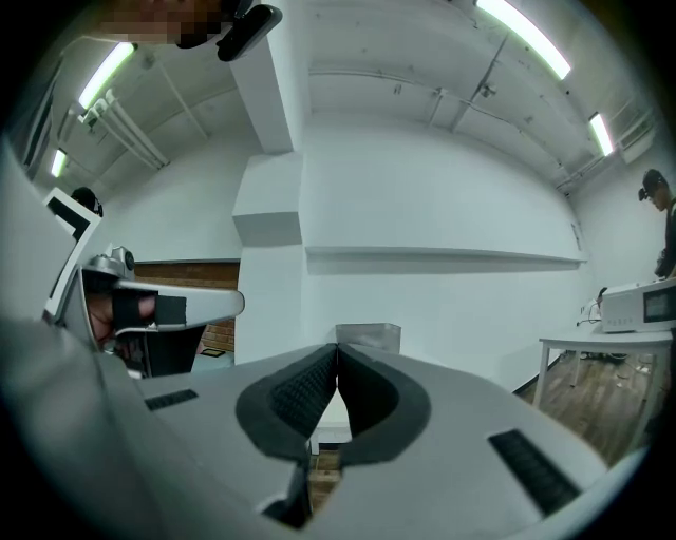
The camera's distance to the grey box at (x=367, y=335) comes out to 903 mm.
From where the picture was taken, pixel (x=454, y=243) is about 954 mm away.
Between pixel (x=300, y=343) and pixel (x=473, y=220), the object deeper in the scene is pixel (x=473, y=220).
From the grey box at (x=367, y=335) to pixel (x=473, y=220) it is 1187 mm.
In this image, the depth of pixel (x=280, y=203) is roughly 803 mm.
In this image, the depth of pixel (x=474, y=180) is roughly 1116 mm.
